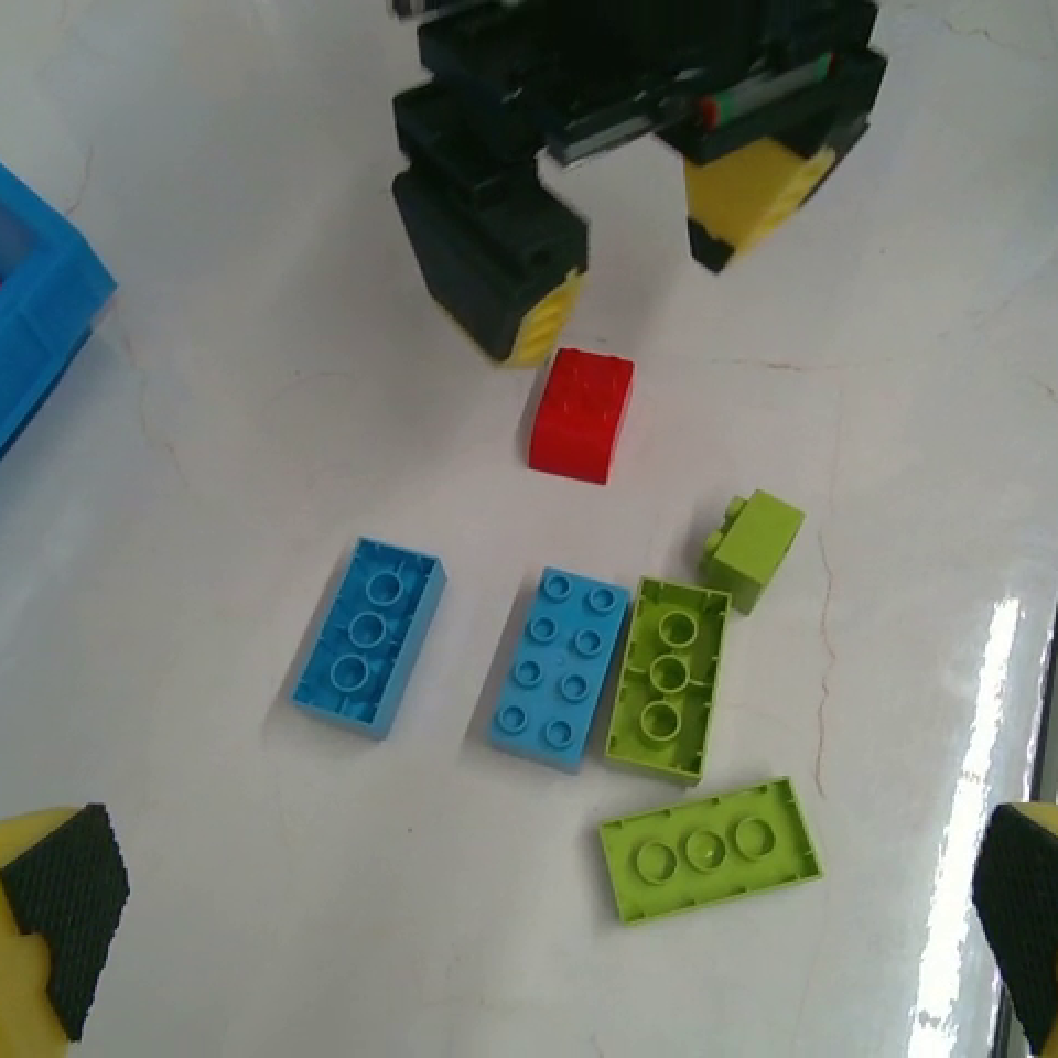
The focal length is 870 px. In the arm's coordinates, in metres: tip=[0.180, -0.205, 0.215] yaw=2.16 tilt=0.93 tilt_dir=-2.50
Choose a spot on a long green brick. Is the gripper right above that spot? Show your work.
Long green brick: pixel (668, 677)
Where the gripper would land: (589, 933)
Error right in the image ≈ 0.030 m
Error up in the image ≈ 0.079 m
Image right, in the arm's axes = (cos(yaw), sin(yaw)) = (cos(2.16), sin(2.16)) = (-0.556, 0.831)
Image up, in the arm's axes = (-sin(yaw), cos(yaw)) = (-0.831, -0.556)
Move = error right × image right + error up × image up = 0.030 × (-0.556, 0.831) + 0.079 × (-0.831, -0.556) = (-0.082, -0.019) m
New position = tip + move = (0.180, -0.205) + (-0.082, -0.019) = (0.098, -0.224) m
Distance to move = √((-0.082)² + (-0.019)²) = 0.084 m
Lined up (within 0.02 m)? 0.084 ≥ 0.02, so no
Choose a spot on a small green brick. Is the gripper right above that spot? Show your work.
Small green brick: pixel (754, 547)
Where the gripper would land: (589, 933)
Error right in the image ≈ 0.060 m
Error up in the image ≈ 0.117 m
Image right, in the arm's axes = (cos(yaw), sin(yaw)) = (cos(2.16), sin(2.16)) = (-0.556, 0.831)
Image up, in the arm's axes = (-sin(yaw), cos(yaw)) = (-0.831, -0.556)
Move = error right × image right + error up × image up = 0.060 × (-0.556, 0.831) + 0.117 × (-0.831, -0.556) = (-0.131, -0.015) m
New position = tip + move = (0.180, -0.205) + (-0.131, -0.015) = (0.049, -0.220) m
Distance to move = √((-0.131)² + (-0.015)²) = 0.132 m
Lined up (within 0.02 m)? 0.132 ≥ 0.02, so no
